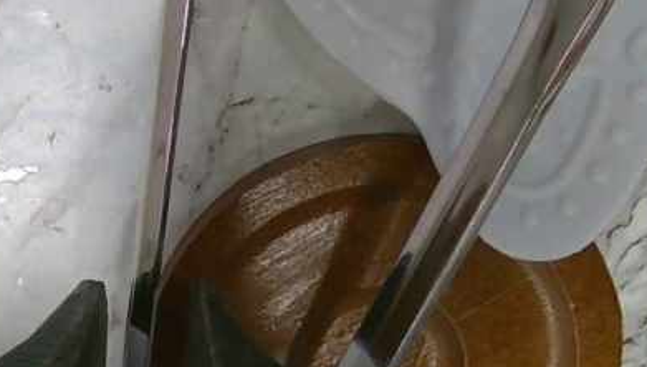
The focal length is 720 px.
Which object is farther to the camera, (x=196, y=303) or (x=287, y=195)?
(x=287, y=195)

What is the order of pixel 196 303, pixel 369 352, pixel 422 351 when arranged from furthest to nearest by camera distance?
pixel 422 351
pixel 369 352
pixel 196 303

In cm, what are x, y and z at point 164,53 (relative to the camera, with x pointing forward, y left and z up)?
(15.4, 3.5, 2.8)

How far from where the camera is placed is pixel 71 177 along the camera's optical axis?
0.155 meters

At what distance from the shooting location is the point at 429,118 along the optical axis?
14.8cm

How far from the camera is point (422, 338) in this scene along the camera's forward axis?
0.172 metres

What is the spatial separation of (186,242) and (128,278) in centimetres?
1.8

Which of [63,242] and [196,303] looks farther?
[63,242]

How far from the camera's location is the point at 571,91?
6.30 inches

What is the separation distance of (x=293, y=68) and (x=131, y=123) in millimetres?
38

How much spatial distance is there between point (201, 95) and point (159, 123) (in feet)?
0.036

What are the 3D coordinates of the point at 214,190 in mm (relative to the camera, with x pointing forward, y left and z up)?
(162, 25, -2)

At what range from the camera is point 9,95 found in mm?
149

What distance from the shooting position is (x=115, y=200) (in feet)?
0.518

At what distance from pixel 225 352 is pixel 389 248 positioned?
6.9 cm

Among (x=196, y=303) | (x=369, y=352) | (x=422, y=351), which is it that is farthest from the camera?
(x=422, y=351)

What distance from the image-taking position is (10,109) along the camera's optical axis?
149mm

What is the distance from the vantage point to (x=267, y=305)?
16.1 centimetres

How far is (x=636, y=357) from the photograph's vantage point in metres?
0.192

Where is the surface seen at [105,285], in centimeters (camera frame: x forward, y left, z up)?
(15.0, 4.8, -2.2)

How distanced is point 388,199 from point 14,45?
3.46 inches

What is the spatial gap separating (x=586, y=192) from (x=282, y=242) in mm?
62

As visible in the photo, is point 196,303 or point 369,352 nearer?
point 196,303
